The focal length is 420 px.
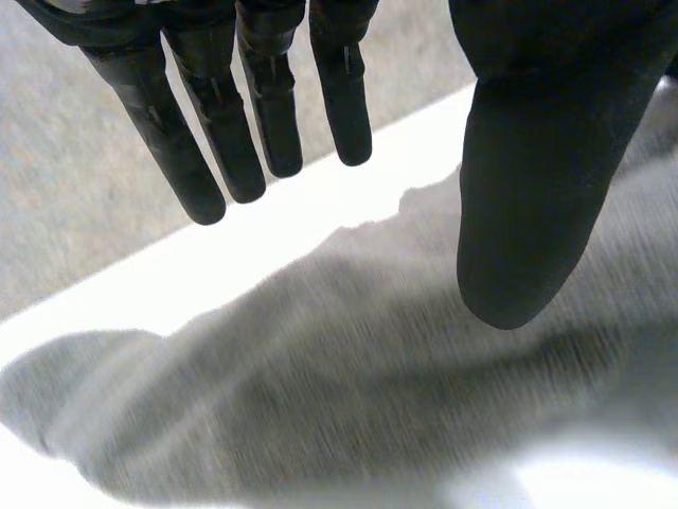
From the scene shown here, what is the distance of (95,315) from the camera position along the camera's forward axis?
21.31 inches

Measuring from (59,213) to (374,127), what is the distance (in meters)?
0.555

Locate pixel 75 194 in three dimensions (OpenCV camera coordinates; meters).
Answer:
(-0.399, -0.096, 0.623)

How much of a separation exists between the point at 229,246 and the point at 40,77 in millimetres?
348

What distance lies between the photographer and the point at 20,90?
0.564m

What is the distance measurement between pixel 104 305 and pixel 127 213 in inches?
6.71

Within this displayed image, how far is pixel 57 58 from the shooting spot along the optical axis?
22.56 inches

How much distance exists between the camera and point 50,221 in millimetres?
617

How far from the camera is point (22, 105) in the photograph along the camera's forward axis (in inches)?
22.42

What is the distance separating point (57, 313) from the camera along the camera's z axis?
57.7 cm

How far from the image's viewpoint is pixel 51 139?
0.592 m

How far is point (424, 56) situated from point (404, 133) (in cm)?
19.8

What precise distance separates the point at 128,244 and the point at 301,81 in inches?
15.79

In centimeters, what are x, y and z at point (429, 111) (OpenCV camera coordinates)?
(17.1, -28.0, 79.3)

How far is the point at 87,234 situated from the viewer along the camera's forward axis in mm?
643

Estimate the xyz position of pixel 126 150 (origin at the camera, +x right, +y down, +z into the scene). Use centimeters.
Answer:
(-32.9, -16.6, 63.7)

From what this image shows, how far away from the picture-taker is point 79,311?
56.4 centimetres

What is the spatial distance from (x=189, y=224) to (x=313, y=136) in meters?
0.270
